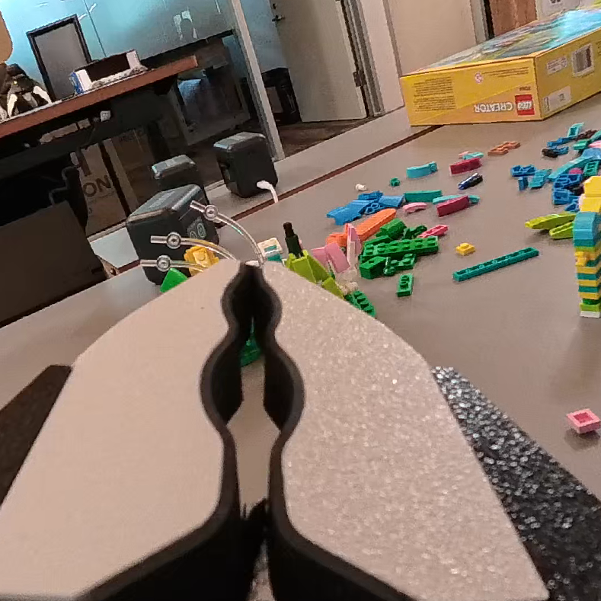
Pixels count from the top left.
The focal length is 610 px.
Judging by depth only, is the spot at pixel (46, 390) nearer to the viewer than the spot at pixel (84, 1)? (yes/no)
yes
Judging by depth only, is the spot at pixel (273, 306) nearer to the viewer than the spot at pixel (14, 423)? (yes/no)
no
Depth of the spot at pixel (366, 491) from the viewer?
3.0in
